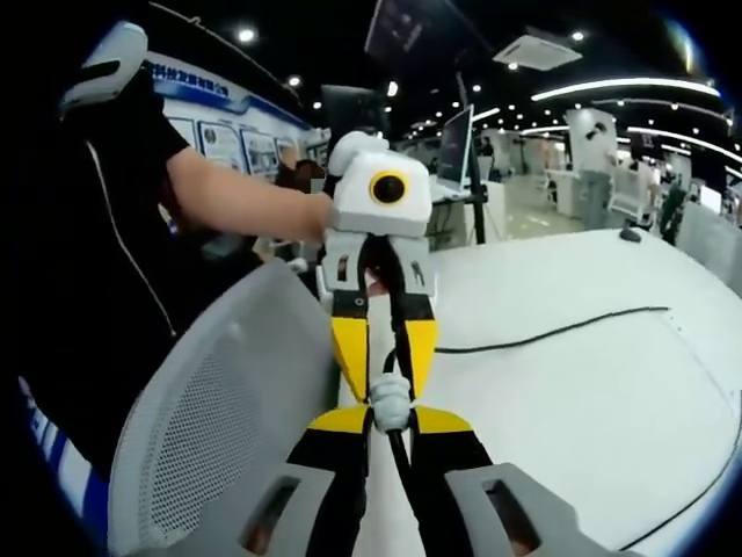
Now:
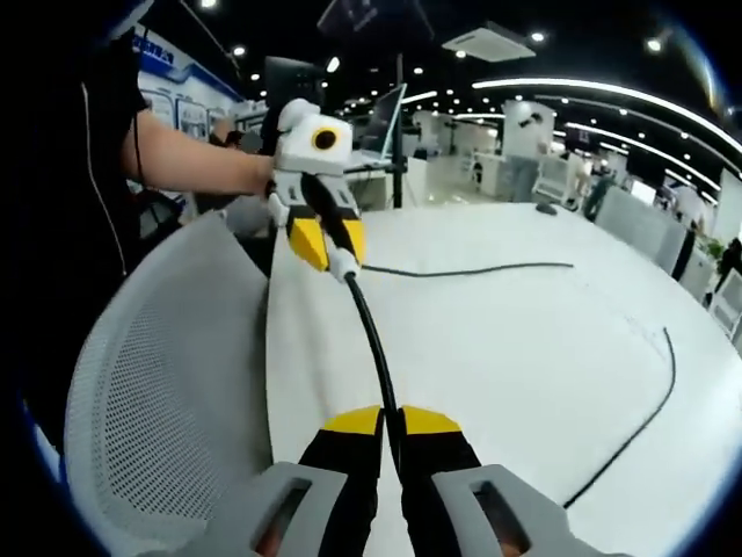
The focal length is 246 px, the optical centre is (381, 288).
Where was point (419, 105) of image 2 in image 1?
[484, 123]
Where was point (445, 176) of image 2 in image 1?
[522, 197]
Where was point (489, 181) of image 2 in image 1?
[565, 200]
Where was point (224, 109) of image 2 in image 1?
[292, 138]
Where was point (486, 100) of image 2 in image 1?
[548, 112]
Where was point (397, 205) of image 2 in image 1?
[480, 240]
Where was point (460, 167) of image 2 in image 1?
[535, 187]
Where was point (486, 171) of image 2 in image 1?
[560, 189]
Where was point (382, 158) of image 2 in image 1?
[461, 189]
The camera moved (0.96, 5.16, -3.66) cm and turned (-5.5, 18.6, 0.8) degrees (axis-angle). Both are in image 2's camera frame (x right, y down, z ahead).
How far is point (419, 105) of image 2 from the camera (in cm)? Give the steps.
Same point in image 1: (484, 123)
Lens distortion: too large to triangulate
Depth by eye ~ 450.6 cm
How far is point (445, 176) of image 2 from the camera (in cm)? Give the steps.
Same point in image 1: (522, 197)
Lens distortion: too large to triangulate
Depth by eye ~ 484.4 cm
